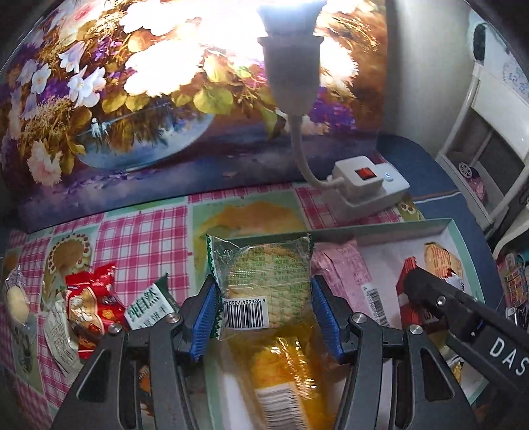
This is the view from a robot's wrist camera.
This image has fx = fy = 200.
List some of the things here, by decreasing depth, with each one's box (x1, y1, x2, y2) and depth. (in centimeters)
white power strip: [323, 157, 409, 221], 18.6 cm
shallow cardboard box: [197, 219, 486, 430], 18.6 cm
white plug adapter: [332, 156, 384, 201], 17.1 cm
pink snack packet: [311, 238, 388, 325], 13.3 cm
green white snack packet: [125, 274, 180, 329], 13.1 cm
red snack packet: [396, 257, 423, 329], 9.3 cm
yellow packaged bread: [228, 320, 334, 430], 9.2 cm
light bulb socket: [258, 34, 323, 115], 8.0 cm

